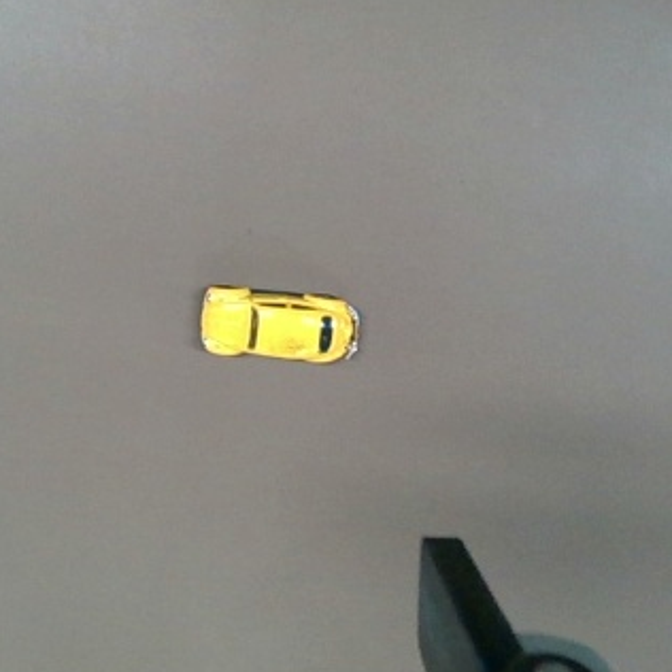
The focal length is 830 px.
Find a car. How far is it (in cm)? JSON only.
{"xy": [279, 322], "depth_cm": 56.4}
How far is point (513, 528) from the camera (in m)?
0.606
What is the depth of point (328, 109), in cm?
57.9
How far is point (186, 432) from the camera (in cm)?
61.0
